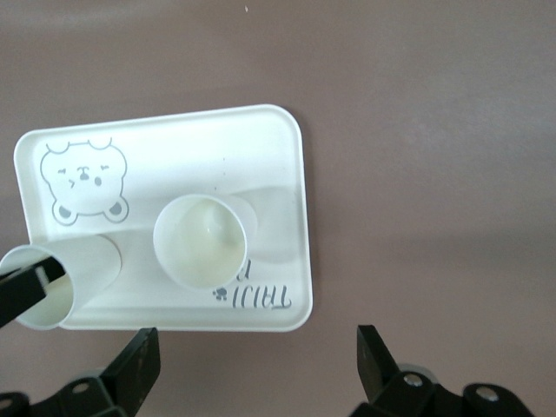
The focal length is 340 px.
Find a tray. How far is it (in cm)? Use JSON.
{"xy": [240, 151], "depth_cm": 32.3}
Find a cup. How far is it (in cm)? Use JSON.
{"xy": [203, 234], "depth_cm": 34.2}
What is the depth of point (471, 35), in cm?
28.1
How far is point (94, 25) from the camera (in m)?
0.331
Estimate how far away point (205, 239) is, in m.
0.343
